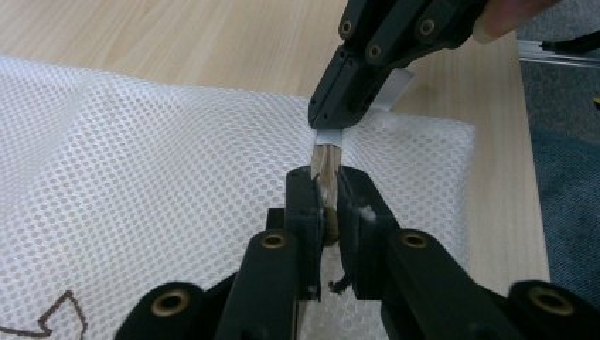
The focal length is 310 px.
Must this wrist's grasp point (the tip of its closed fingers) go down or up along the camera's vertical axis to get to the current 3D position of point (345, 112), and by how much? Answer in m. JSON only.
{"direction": "up", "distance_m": 0.034}

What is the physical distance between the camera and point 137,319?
53 millimetres

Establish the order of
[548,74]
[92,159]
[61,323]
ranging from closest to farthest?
1. [61,323]
2. [92,159]
3. [548,74]

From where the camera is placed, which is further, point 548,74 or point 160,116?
point 548,74

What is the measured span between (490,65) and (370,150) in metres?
0.101

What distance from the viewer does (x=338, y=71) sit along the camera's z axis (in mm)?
136

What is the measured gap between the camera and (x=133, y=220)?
5.78 inches

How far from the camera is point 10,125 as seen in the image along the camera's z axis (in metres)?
0.179

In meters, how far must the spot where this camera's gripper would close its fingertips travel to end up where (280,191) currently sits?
0.035

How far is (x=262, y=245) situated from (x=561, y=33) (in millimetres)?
1392

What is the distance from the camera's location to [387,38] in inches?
4.56

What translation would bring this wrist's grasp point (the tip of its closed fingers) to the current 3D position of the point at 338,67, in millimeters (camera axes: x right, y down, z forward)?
(8, -53, 22)

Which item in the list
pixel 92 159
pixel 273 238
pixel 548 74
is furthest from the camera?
pixel 548 74

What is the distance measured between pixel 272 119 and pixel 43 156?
12.7 centimetres

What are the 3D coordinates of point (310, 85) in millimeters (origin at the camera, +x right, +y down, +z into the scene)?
(6, -51, 187)

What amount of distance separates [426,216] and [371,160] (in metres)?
0.035

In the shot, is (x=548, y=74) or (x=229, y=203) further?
(x=548, y=74)

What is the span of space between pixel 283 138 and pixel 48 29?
20.6 centimetres

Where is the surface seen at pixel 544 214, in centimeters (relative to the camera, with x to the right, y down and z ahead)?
(15.0, 2.7, 18.8)

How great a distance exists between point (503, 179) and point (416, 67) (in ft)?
0.262

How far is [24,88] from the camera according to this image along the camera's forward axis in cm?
19.3

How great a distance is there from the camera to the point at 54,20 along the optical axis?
227mm

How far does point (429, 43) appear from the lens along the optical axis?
0.348ft

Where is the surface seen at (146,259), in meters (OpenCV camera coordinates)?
(-0.069, 0.040, 0.138)

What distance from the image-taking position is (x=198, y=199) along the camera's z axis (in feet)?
0.487

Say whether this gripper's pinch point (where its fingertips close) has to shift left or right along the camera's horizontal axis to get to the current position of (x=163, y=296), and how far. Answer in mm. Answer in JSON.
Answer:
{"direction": "left", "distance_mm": 36}
